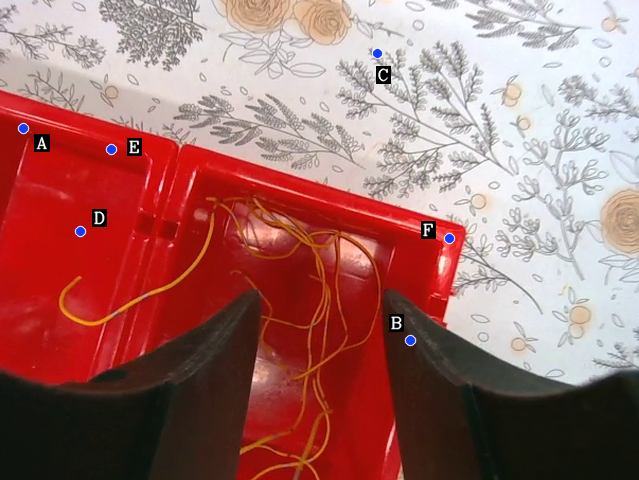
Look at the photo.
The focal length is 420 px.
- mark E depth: 166 mm.
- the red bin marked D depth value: 237 mm.
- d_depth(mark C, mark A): 77 mm.
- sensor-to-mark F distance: 168 mm.
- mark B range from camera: 98 mm.
